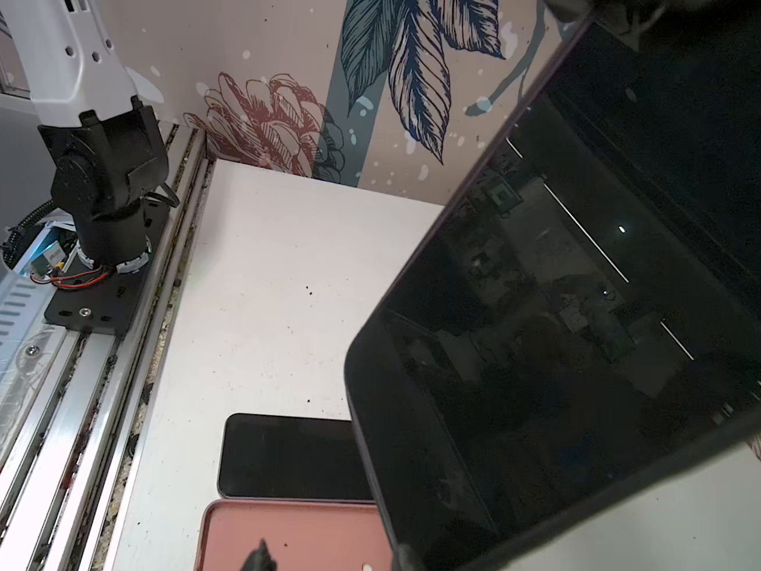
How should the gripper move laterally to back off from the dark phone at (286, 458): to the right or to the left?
right
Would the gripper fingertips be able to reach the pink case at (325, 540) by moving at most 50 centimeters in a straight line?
yes
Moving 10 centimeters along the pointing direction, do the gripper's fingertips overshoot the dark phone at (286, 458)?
no
